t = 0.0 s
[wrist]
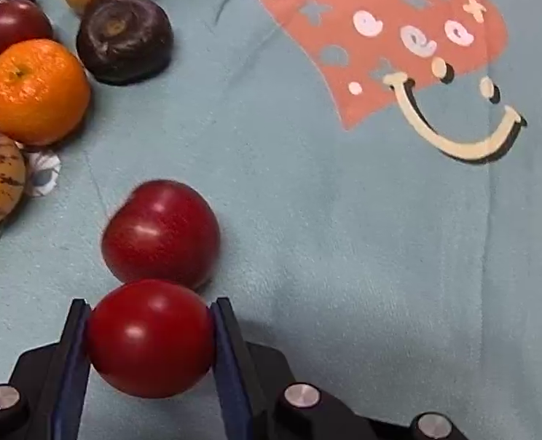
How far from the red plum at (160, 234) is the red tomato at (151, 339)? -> ~4.3cm
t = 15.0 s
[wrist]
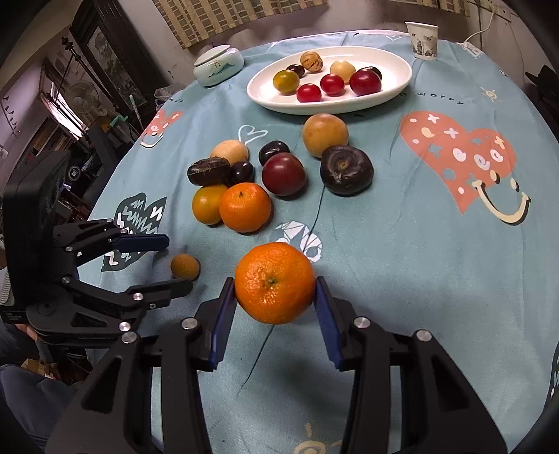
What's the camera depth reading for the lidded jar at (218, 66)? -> ~39.5cm
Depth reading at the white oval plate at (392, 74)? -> ~22.8cm
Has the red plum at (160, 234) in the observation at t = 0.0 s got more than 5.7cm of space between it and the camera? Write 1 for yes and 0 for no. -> 1
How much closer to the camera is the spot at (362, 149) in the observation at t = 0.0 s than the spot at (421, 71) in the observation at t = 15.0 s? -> 3.2cm
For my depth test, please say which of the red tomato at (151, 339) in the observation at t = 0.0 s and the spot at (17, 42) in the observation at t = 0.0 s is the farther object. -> the spot at (17, 42) in the observation at t = 0.0 s
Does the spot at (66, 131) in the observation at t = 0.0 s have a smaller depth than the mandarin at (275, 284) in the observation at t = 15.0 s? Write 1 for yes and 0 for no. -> 0
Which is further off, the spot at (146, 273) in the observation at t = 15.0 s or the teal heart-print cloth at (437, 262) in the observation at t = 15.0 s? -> the spot at (146, 273) in the observation at t = 15.0 s
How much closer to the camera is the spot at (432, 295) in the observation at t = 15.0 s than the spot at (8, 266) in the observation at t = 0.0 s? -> 4.0cm
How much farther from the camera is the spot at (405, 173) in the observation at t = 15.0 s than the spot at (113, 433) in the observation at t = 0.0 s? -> 2.6cm
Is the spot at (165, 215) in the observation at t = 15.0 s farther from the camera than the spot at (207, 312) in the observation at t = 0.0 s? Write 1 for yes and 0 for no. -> 1
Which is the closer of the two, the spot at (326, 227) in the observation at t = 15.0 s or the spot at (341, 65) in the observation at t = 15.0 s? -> the spot at (326, 227) in the observation at t = 15.0 s
